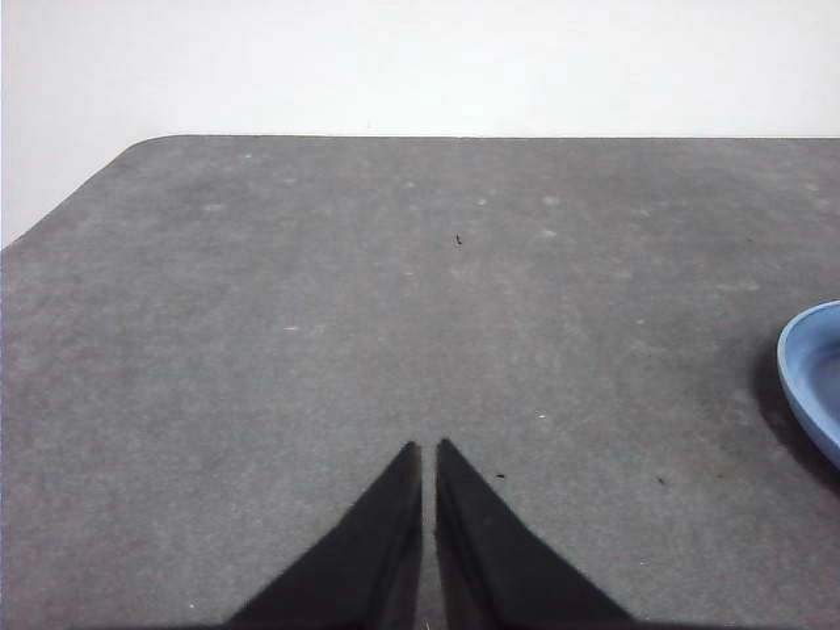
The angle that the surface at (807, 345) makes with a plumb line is 34 deg.
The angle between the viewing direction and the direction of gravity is 57 deg.
